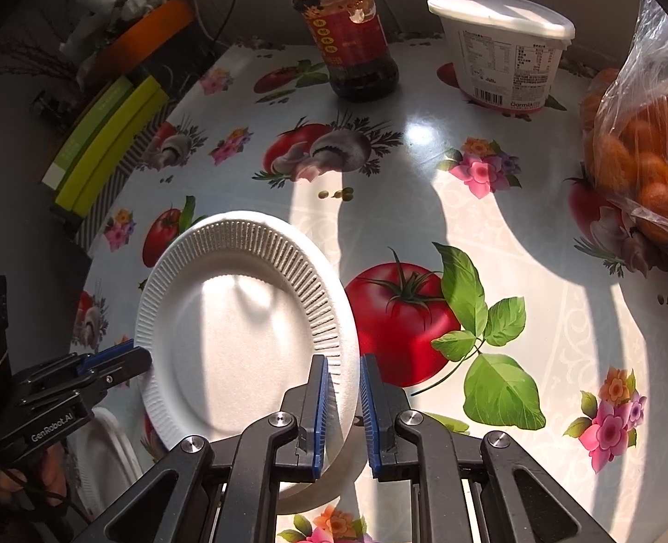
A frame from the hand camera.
Taking the point at [508, 450] as the reference, the point at [440, 255] is farther away by 9.6 centimeters.
Between the point at [125, 141] and the point at [327, 102], the greater distance from the camera belongs to the point at [125, 141].
The estimated distance from the point at [440, 255] to the point at [508, 450] is 11.3 centimeters.
In this image, the depth of the point at [190, 142] is roughly 31.8 centimeters.
